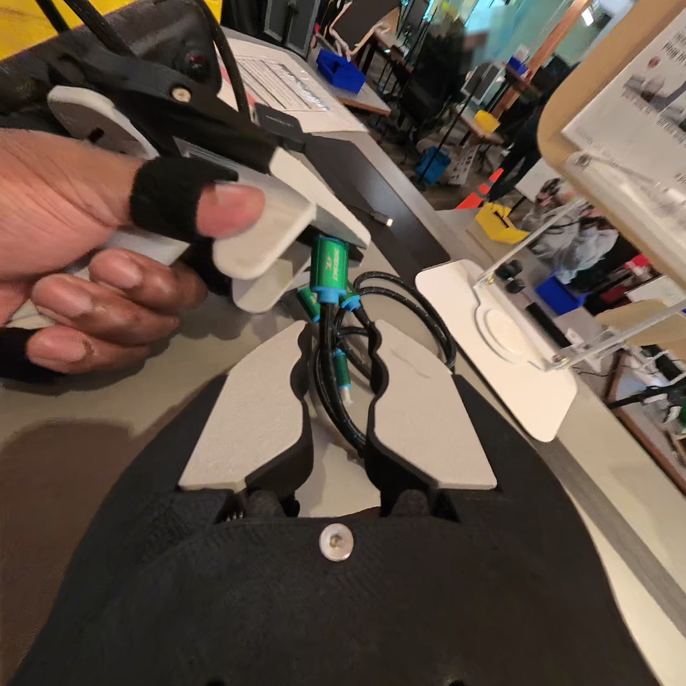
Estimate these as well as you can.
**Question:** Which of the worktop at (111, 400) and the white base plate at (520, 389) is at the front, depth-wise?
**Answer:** worktop

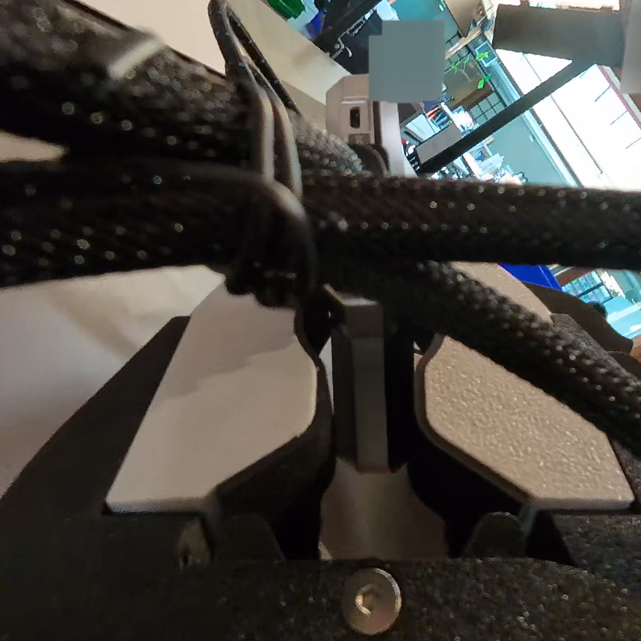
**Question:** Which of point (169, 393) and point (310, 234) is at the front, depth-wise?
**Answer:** point (310, 234)

